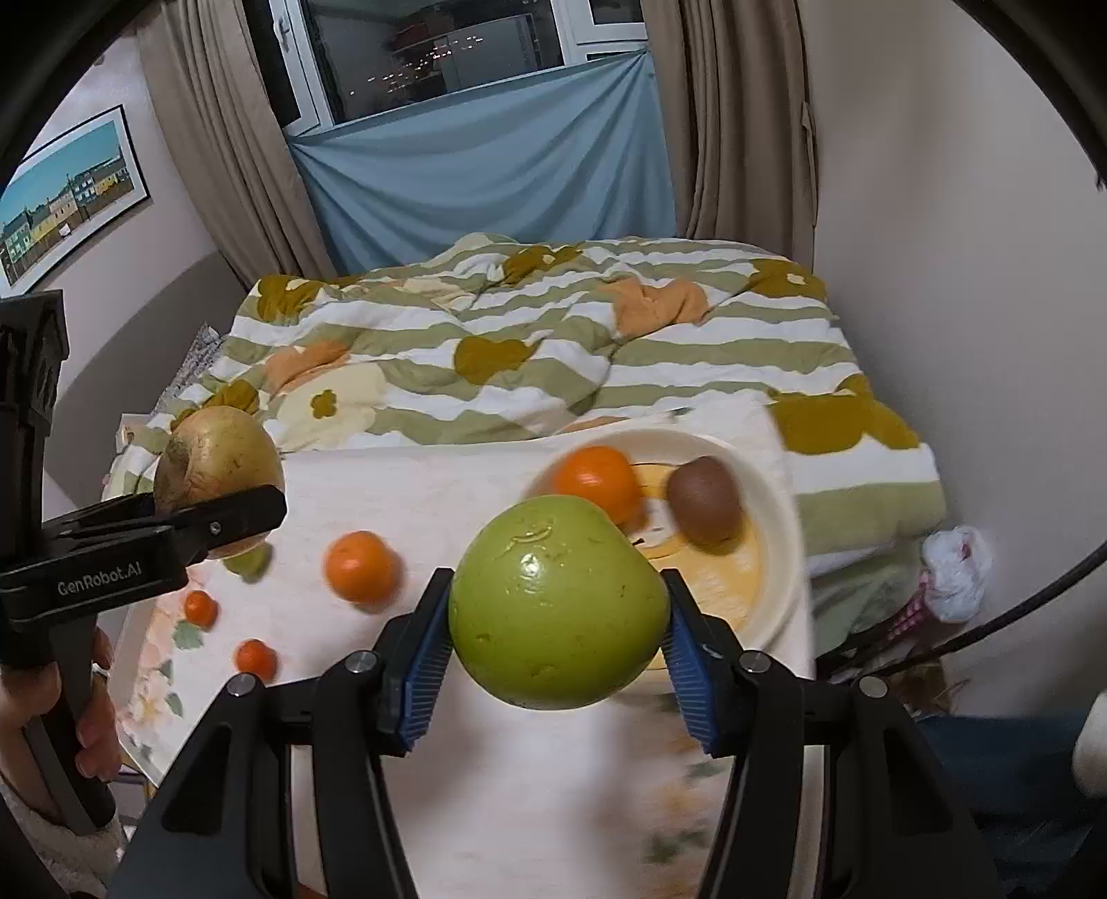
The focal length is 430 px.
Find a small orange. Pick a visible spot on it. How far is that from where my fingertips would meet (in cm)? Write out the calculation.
Where the fingertips would meet: at (558, 590), depth ~ 12.9 cm
Small orange: at (601, 476), depth ~ 28.1 cm
Ahead = object depth - fingertip depth = 28.1 - 12.9 = 15.2 cm
Right of the fingertips ~ 3.0 cm
Down from the fingertips ~ -3.4 cm
Total distance = sqrt(ahead**2 + right**2 + down**2) = sqrt(15.2**2 + 3.0**2 + (-3.4)**2) = 15.9 cm
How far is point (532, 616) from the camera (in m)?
0.083
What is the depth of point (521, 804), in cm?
19.7
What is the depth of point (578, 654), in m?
0.082
